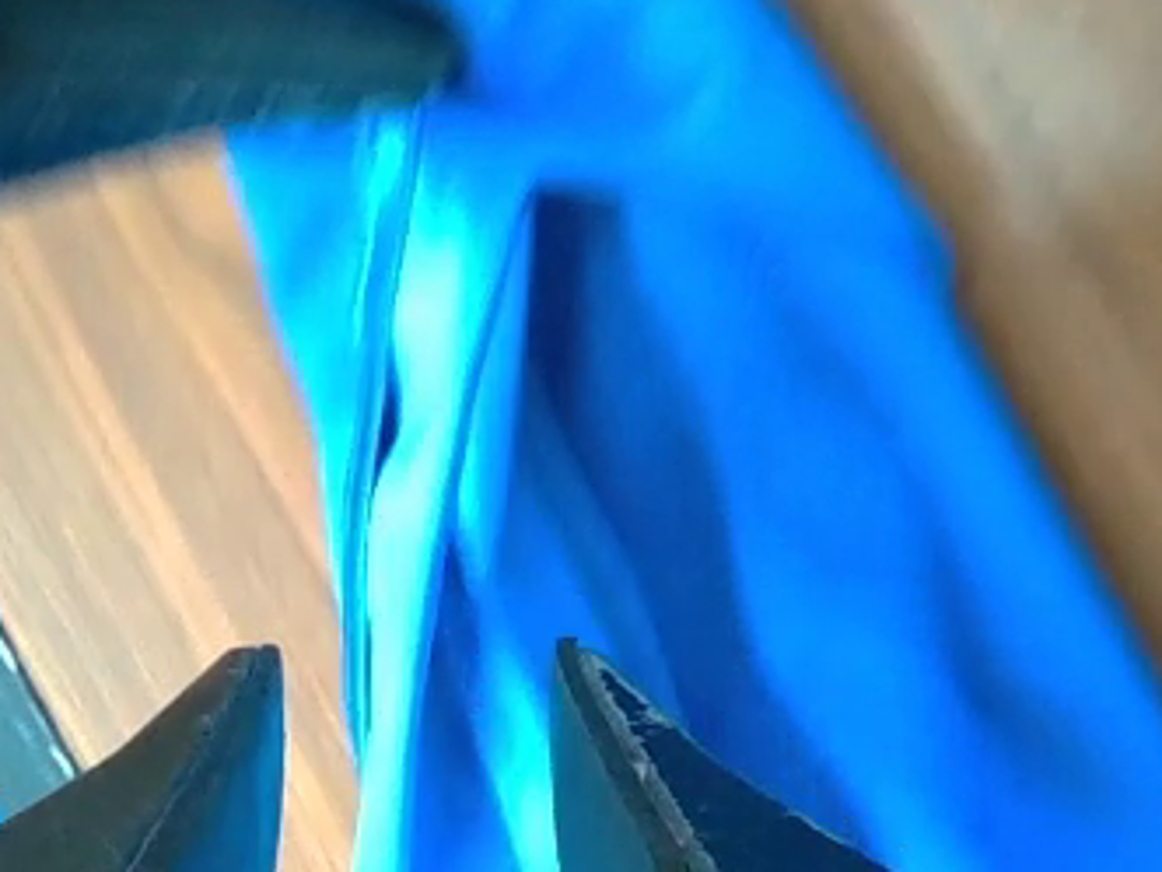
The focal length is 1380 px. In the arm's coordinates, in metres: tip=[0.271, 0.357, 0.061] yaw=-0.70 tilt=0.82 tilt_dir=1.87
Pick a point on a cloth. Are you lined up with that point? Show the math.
Cloth: at (649, 390)
Spot straight below the gripper: (640, 534)
Gap right in the image ~ -0.001 m
Gap up in the image ~ 0.020 m
Image right, in the arm's axes = (cos(yaw), sin(yaw)) = (cos(-0.70), sin(-0.70)) = (0.765, -0.644)
Image up, in the arm's axes = (-sin(yaw), cos(yaw)) = (0.644, 0.765)
Move = gap right * image right + gap up * image up = -0.001 * (0.765, -0.644) + 0.020 * (0.644, 0.765) = (0.012, 0.016) m
Target = tip + move = (0.271, 0.357) + (0.012, 0.016) = (0.283, 0.373) m
Length of the move = sqrt(0.012**2 + 0.016**2) = 0.02000 m
Lined up (within 0.02 m)? 0.02000 >= 0.02, so no
